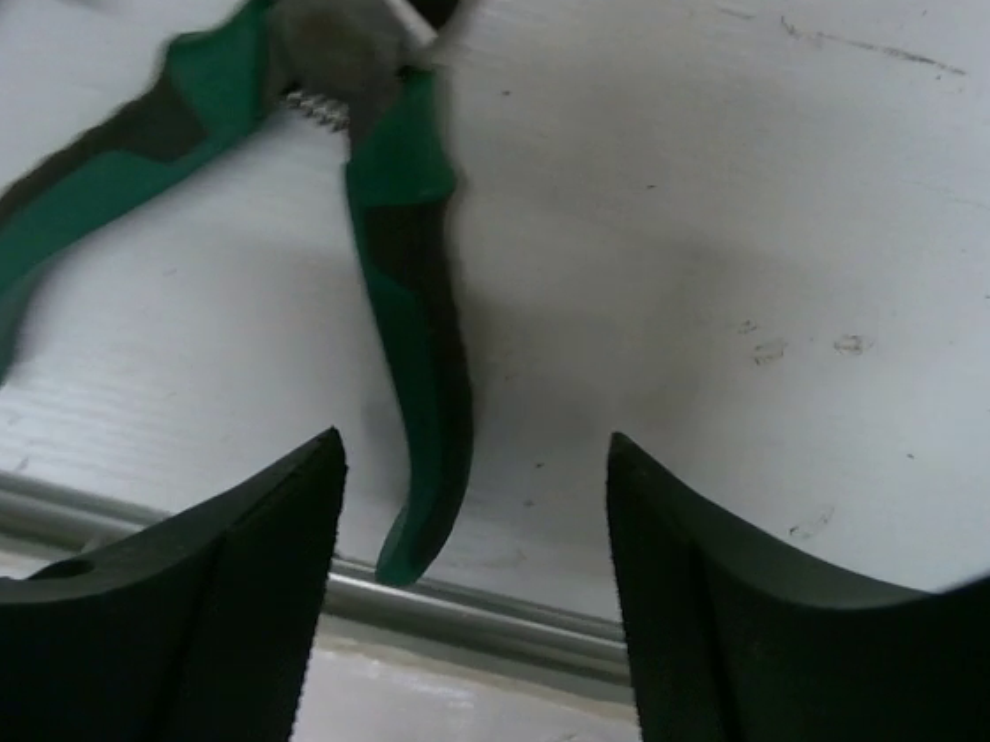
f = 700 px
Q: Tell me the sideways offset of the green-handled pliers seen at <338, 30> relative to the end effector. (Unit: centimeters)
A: 1.7 cm left
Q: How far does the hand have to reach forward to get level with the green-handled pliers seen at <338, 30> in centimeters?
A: 1.5 cm
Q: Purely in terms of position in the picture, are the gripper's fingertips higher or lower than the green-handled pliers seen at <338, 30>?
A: lower
